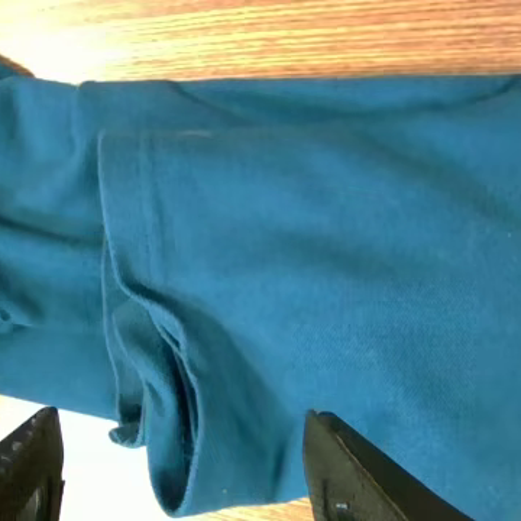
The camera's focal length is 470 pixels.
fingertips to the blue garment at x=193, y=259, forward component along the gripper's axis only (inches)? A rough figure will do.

around 4 inches

